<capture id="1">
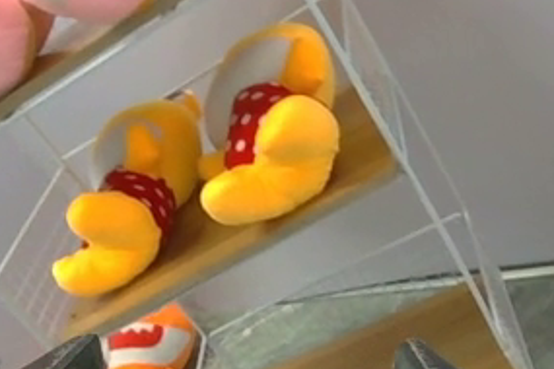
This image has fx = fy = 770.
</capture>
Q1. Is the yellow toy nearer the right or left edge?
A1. Left

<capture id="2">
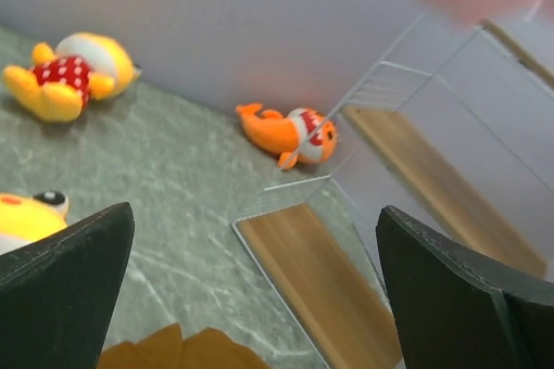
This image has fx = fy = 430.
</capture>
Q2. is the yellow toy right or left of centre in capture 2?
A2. Left

